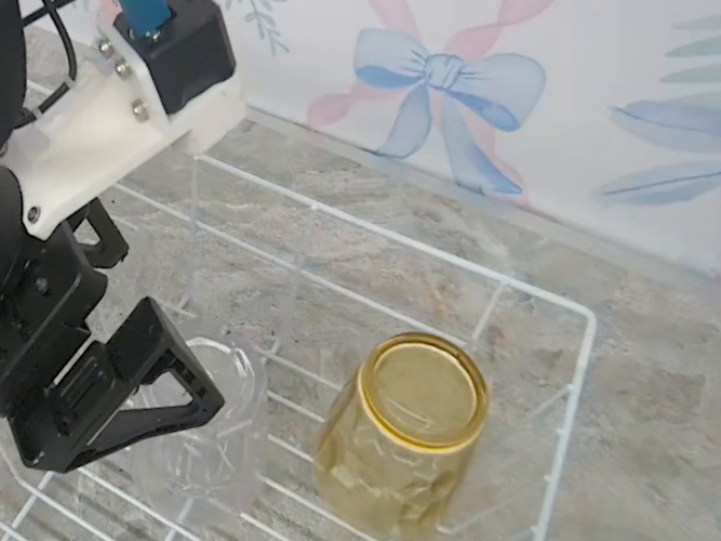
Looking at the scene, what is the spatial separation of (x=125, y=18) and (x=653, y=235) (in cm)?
51.2

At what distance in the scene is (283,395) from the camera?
496mm

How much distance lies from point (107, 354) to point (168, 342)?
0.071 feet

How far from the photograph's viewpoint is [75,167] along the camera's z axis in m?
0.24

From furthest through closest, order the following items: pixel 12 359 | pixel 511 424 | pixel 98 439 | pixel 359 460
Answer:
pixel 511 424
pixel 359 460
pixel 98 439
pixel 12 359

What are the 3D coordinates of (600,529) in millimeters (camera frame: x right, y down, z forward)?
(134, 146, 491)

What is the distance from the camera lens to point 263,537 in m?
0.44

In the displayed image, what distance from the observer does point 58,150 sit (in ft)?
0.78

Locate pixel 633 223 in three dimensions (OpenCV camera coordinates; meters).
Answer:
(0.198, -0.034, 0.647)

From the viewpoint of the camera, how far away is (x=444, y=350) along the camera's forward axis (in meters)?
0.40

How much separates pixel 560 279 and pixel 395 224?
12.5 centimetres

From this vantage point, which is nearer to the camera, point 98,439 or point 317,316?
point 98,439

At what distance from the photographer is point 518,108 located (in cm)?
61.3

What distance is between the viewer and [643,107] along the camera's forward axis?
583 mm

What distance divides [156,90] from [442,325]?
1.175 ft

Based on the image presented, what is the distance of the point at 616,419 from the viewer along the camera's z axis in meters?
0.54

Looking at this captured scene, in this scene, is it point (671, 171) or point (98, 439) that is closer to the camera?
point (98, 439)

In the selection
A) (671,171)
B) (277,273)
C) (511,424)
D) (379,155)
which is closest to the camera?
(511,424)

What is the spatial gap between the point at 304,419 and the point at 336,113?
284 mm

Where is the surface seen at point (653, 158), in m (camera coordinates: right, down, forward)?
(0.198, -0.075, 0.607)

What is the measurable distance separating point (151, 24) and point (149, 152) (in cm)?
4.0

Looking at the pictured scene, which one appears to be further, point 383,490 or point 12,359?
point 383,490

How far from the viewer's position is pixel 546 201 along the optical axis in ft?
2.16
